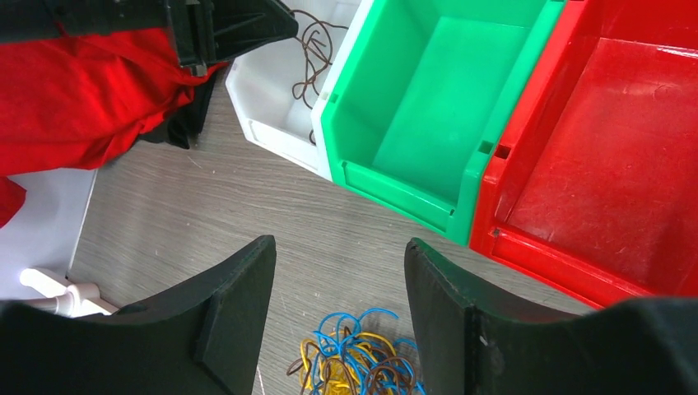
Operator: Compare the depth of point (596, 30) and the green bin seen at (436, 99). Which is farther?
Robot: the green bin seen at (436, 99)
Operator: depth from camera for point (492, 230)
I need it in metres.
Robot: 0.215 metres
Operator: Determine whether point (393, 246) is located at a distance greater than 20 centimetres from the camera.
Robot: yes
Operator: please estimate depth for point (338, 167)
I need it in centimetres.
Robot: 28.0 centimetres
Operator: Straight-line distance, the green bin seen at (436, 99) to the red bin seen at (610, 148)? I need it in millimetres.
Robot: 128 millimetres
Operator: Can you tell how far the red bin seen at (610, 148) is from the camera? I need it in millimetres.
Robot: 228 millimetres
